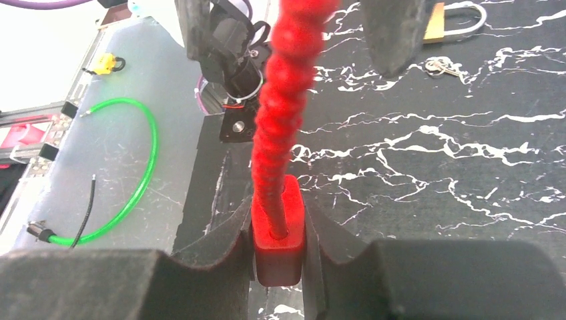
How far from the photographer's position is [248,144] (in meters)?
0.442

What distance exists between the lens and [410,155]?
346 millimetres

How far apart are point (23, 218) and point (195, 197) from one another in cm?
41.4

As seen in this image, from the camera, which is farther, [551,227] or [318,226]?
[551,227]

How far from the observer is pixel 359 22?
46.4 centimetres

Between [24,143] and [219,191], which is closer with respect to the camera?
[219,191]

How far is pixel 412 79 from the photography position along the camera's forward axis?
0.387m

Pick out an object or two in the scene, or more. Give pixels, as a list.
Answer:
- cable [287, 80]

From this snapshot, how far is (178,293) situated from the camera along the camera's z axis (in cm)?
4.4

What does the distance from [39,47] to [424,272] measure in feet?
3.988

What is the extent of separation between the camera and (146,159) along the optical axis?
0.510m

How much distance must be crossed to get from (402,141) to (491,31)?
19.4 cm

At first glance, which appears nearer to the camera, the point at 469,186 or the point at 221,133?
the point at 469,186

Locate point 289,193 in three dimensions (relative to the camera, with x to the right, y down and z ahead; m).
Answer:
(0.002, 0.012, 0.109)

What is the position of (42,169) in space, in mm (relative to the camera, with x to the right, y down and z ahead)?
(-519, 13, 615)

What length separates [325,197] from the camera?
36.4 cm

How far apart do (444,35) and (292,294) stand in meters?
0.386

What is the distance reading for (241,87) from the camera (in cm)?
44.5
